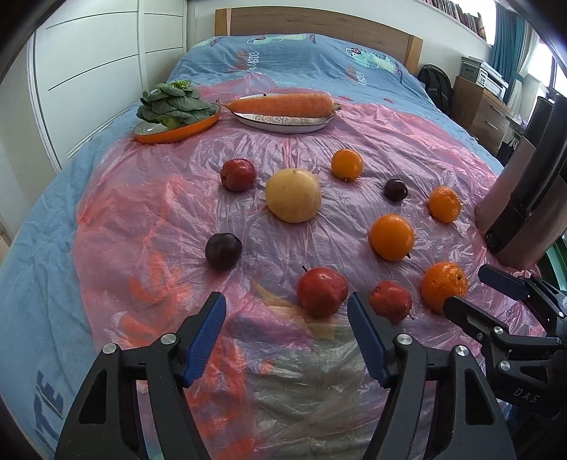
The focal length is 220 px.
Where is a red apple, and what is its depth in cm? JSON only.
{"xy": [237, 173], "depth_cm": 19.9}
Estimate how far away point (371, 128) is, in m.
0.354
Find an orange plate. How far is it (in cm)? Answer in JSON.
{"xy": [176, 134], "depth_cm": 28.0}
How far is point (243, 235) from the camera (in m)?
0.174
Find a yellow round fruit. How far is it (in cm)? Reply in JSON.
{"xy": [292, 190], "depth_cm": 17.6}
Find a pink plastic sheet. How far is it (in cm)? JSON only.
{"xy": [286, 387], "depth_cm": 10.7}
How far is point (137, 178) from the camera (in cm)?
19.9
